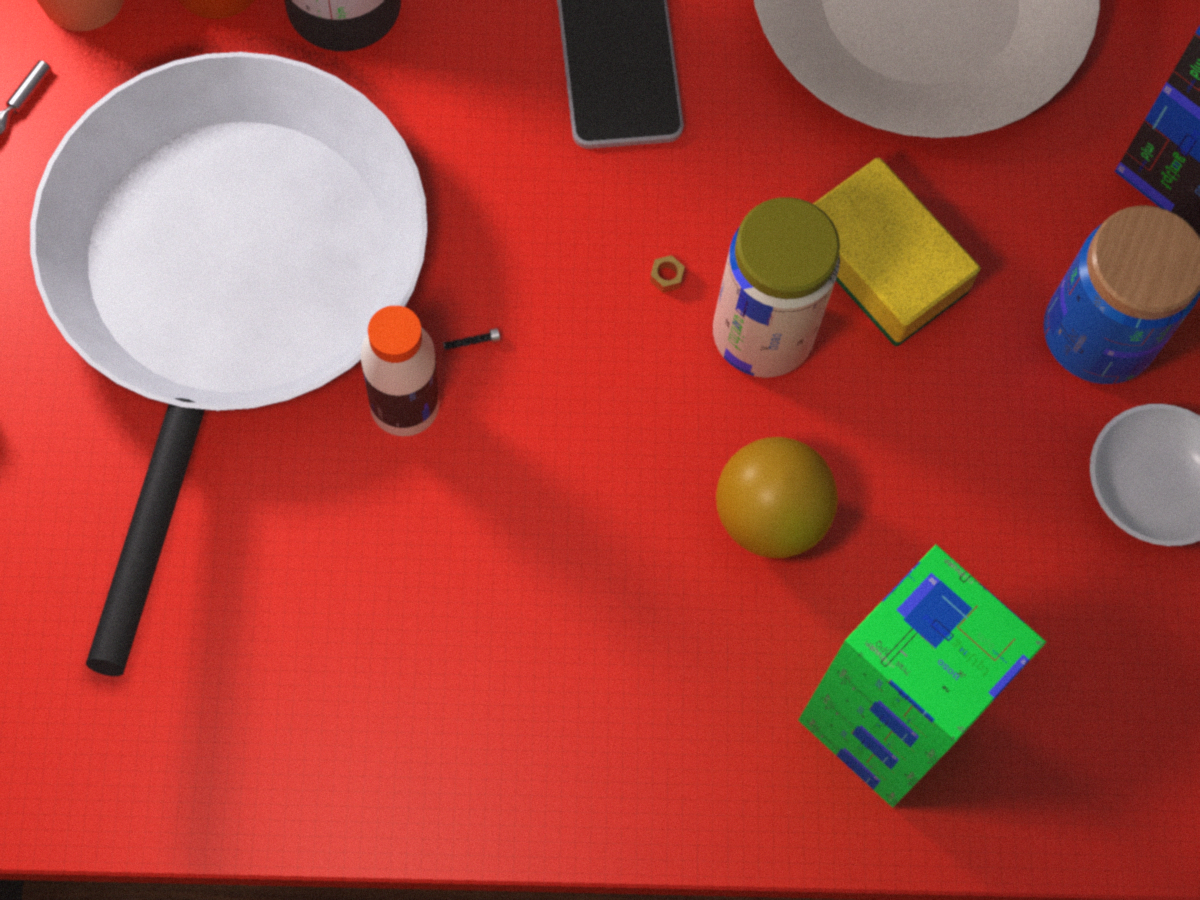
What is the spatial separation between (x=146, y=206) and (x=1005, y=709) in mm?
614

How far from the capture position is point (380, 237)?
1334 millimetres

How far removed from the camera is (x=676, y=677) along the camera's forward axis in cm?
125.0

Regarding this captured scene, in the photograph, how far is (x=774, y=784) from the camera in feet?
4.040

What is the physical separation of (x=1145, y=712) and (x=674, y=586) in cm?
28.8

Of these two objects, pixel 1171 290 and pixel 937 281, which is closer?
pixel 1171 290

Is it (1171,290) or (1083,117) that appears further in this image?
(1083,117)

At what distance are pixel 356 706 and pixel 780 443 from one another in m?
0.292

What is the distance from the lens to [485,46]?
1.387m

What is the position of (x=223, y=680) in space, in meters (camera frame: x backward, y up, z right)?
(-1.240, -0.135, -0.220)

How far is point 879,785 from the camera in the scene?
3.985ft

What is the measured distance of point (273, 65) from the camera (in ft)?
4.362

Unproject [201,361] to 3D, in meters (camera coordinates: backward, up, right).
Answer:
(-1.301, 0.054, -0.245)

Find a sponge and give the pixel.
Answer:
[895,253]

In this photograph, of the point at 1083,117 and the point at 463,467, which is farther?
the point at 1083,117

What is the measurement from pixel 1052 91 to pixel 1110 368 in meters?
0.197

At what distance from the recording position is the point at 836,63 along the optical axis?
138.2 cm

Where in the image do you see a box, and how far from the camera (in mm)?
(917, 675), 1060 mm

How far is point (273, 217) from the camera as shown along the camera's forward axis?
133.6cm
